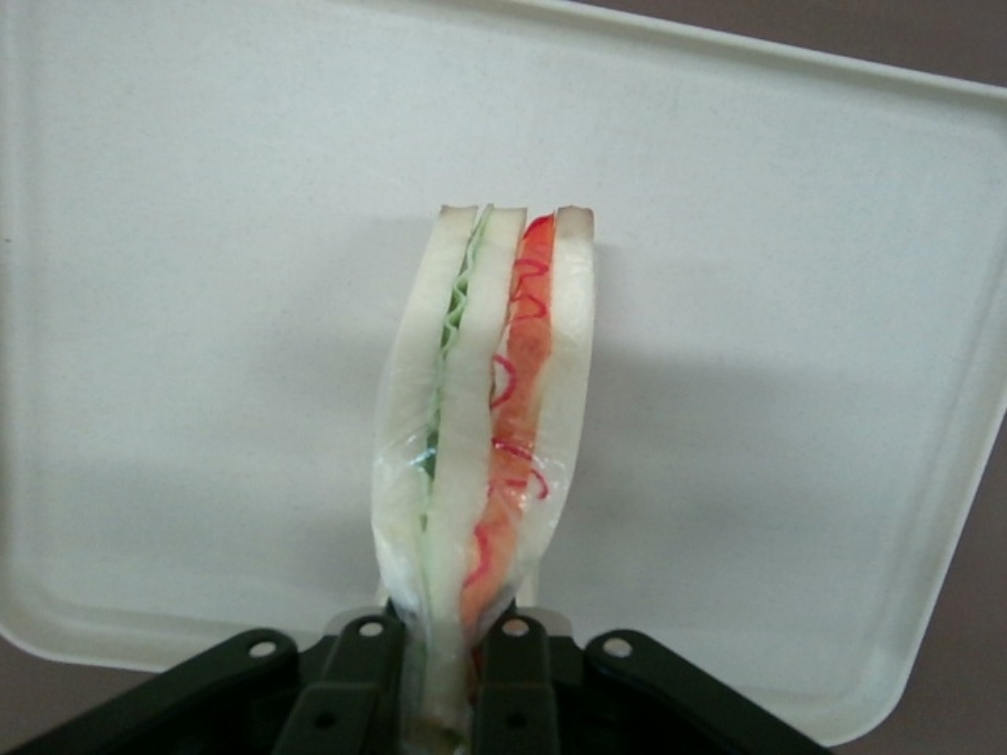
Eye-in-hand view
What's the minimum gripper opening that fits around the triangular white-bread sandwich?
Roughly 42 mm

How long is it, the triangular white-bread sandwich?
Roughly 118 mm

